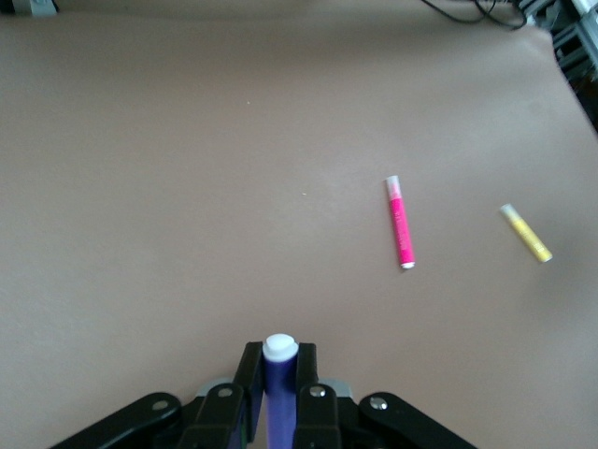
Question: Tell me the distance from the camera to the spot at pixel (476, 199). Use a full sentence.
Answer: The depth of the spot at pixel (476, 199) is 0.583m.

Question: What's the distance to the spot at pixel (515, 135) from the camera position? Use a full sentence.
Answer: The camera's distance to the spot at pixel (515, 135) comes out to 0.726m.

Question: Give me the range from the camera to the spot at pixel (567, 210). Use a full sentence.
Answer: The distance between the lens and the spot at pixel (567, 210) is 0.718m.

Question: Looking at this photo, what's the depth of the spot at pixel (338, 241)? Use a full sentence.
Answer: Looking through the camera, the spot at pixel (338, 241) is about 0.428m away.

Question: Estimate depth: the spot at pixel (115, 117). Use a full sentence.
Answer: The spot at pixel (115, 117) appears at a camera distance of 0.354m.

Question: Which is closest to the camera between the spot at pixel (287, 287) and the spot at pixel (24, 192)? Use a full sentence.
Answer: In the depth comparison of the spot at pixel (287, 287) and the spot at pixel (24, 192), the closer one is the spot at pixel (24, 192).

